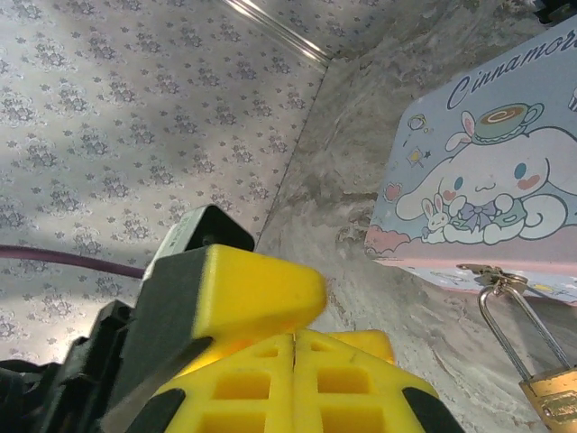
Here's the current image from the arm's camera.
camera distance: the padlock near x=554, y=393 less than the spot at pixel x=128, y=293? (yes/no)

yes

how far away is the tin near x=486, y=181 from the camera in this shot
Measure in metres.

0.178

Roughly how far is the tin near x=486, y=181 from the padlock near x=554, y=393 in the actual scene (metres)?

0.107

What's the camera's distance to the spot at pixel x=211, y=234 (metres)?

0.196

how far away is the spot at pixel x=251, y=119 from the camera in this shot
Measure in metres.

0.774

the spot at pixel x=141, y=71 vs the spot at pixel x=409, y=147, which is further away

spot at pixel x=141, y=71

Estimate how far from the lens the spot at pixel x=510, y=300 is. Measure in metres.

0.218

